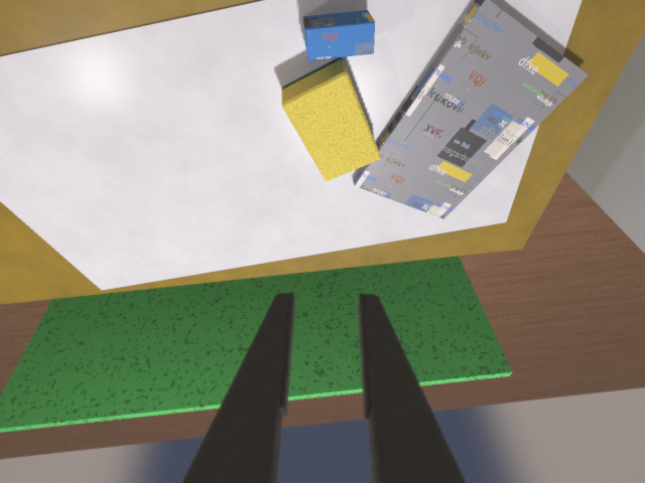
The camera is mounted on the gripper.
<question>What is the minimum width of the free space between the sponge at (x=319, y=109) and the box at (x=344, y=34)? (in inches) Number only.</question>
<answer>0.5</answer>
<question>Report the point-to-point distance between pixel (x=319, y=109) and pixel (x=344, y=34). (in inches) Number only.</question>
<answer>2.6</answer>
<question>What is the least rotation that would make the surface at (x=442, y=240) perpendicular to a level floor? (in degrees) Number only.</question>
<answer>90</answer>
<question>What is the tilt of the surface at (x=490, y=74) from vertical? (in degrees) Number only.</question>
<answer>90</answer>
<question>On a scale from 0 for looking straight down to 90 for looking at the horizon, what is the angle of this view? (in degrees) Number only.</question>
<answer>47</answer>
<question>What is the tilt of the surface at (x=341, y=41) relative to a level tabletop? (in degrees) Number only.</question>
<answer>0</answer>
